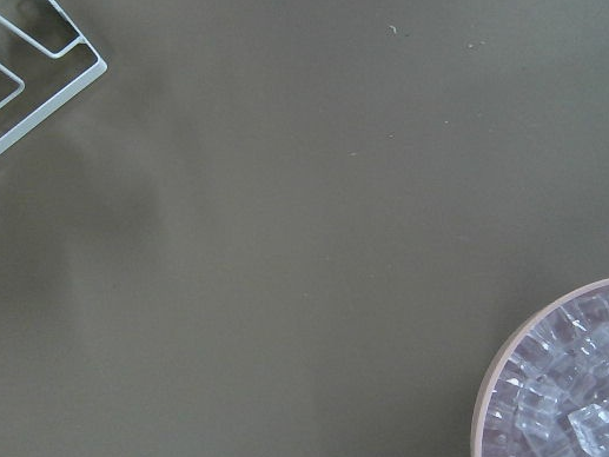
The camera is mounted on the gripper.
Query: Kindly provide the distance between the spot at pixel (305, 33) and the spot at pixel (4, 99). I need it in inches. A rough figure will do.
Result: That's roughly 9 inches.
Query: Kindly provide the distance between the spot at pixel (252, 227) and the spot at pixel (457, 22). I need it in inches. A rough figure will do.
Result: That's roughly 9 inches.
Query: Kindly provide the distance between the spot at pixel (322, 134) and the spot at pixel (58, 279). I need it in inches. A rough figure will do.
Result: That's roughly 9 inches.
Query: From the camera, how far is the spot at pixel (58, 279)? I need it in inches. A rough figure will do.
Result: The spot at pixel (58, 279) sits about 16 inches away.
